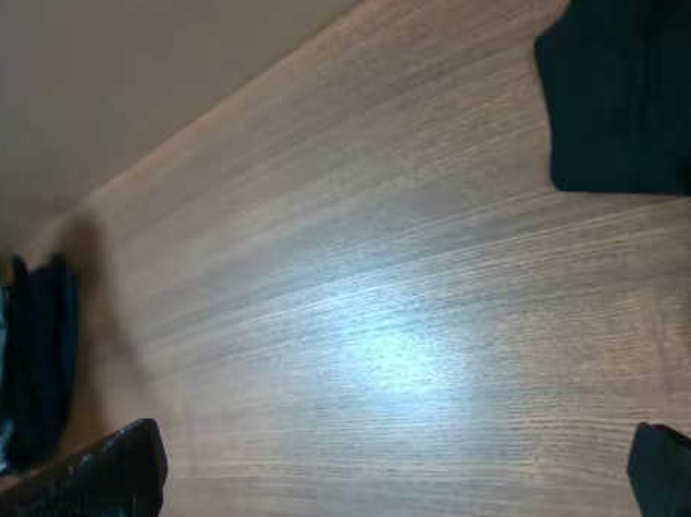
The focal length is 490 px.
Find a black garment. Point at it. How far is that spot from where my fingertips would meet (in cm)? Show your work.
Where the fingertips would meet: pixel (406, 445), depth ≈ 9.5 cm
Black garment: pixel (32, 401), depth ≈ 61.4 cm
Forward = object depth - fingertip depth = 61.4 - 9.5 = 51.9 cm
Right of the fingertips ≈ -48.1 cm
Down from the fingertips ≈ 13.6 cm
Straight-line distance = √(forward² + right² + down²) = √(51.9² + (-48.1)² + 13.6²) = 72.1 cm
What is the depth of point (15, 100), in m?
0.468
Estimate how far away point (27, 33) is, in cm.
39.0
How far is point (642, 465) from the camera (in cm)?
9.2
